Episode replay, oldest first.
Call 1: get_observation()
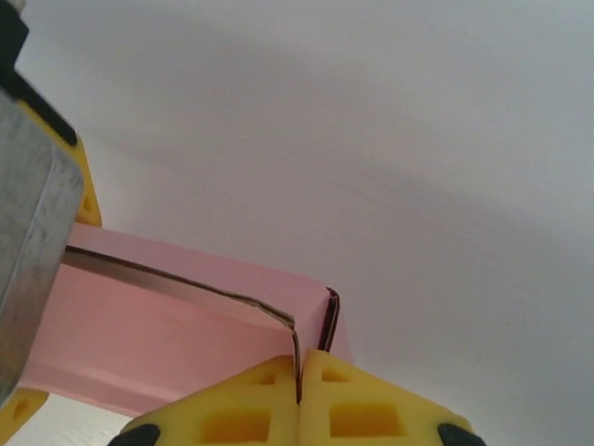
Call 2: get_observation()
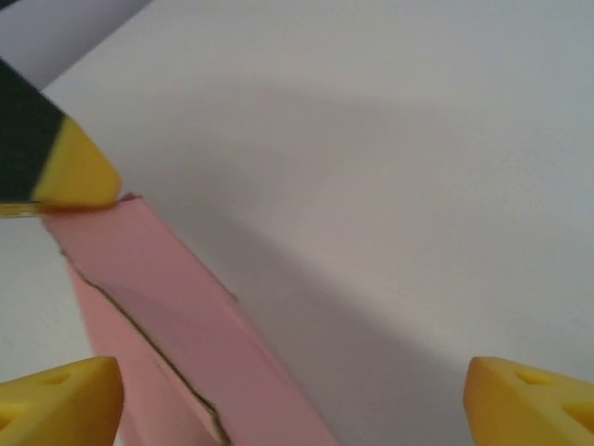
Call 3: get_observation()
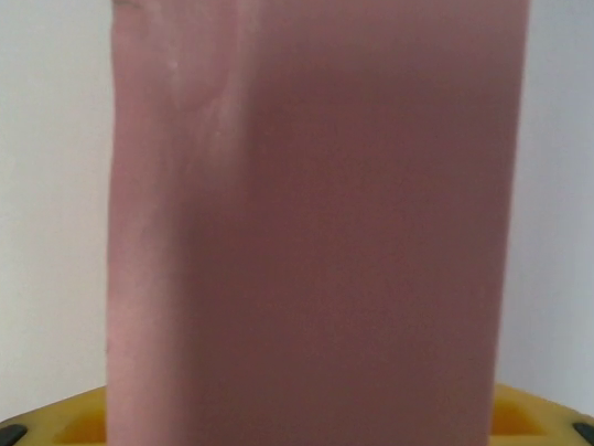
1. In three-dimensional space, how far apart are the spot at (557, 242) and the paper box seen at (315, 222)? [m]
Somewhere around 0.195 meters.
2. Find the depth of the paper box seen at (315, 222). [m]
0.053 meters.
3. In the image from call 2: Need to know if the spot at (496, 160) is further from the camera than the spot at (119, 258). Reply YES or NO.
YES
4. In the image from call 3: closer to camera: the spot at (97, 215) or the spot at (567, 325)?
The spot at (97, 215).
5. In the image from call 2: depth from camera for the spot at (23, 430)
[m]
Depth: 0.063 meters.
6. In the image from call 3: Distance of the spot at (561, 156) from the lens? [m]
I'd estimate 0.195 meters.
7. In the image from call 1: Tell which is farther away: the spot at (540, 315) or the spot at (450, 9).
The spot at (450, 9) is the more distant one.
